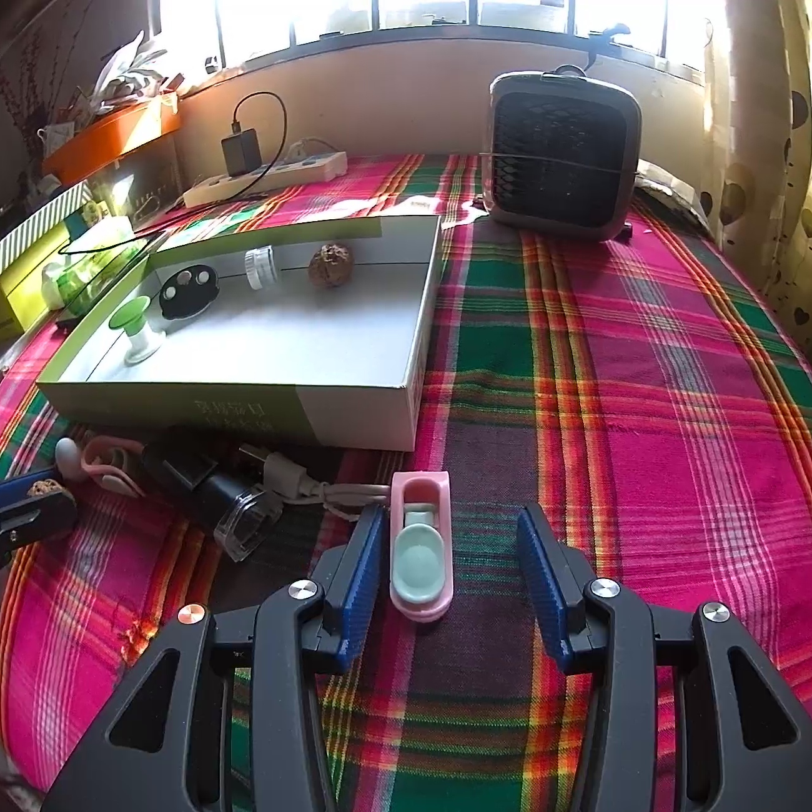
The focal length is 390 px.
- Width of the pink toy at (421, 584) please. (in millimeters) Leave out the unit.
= 17
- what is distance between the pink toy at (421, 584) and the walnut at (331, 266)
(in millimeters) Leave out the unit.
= 182
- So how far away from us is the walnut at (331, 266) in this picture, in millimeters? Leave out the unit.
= 204
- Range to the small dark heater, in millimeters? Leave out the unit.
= 204
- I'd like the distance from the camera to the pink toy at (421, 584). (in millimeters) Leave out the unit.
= 95
